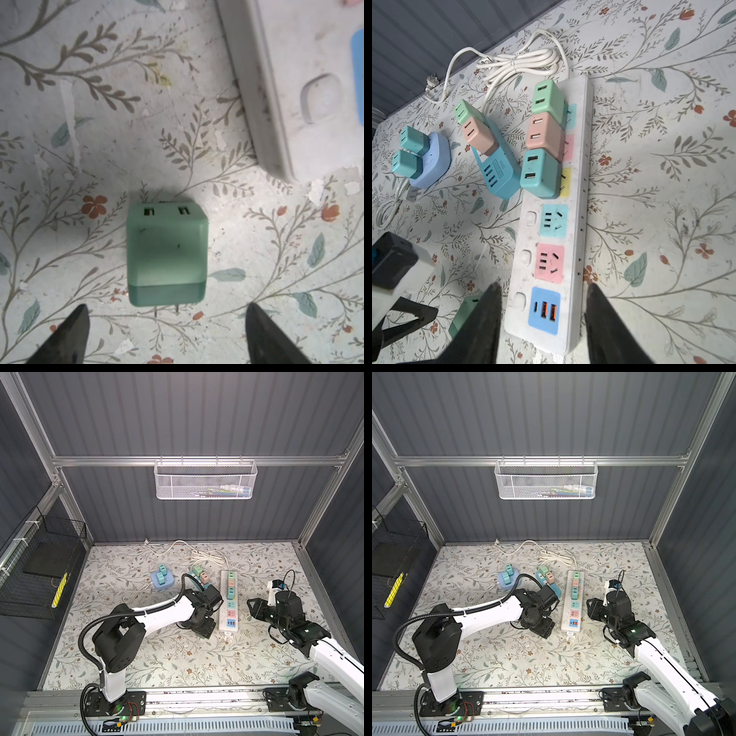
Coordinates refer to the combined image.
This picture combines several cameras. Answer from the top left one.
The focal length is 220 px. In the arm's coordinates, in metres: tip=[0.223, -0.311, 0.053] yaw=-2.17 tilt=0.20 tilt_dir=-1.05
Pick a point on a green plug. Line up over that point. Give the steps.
Green plug: at (166, 246)
Where the gripper would land: (162, 293)
Error right in the picture ≈ 0.003 m
Error up in the picture ≈ 0.024 m
Picture right, in the arm's axes = (cos(yaw), sin(yaw)) = (cos(-2.17), sin(-2.17)) = (-0.564, -0.826)
Picture up, in the arm's axes = (-sin(yaw), cos(yaw)) = (0.826, -0.564)
Move = error right × picture right + error up × picture up = 0.003 × (-0.564, -0.826) + 0.024 × (0.826, -0.564) = (0.018, -0.016) m
Goal = tip + move = (0.223, -0.311) + (0.018, -0.016) = (0.241, -0.327) m
Distance to move = √(0.018² + (-0.016)²) = 0.024 m
Lined up before the move (within 0.02 m)? 0.024 ≥ 0.02, so no
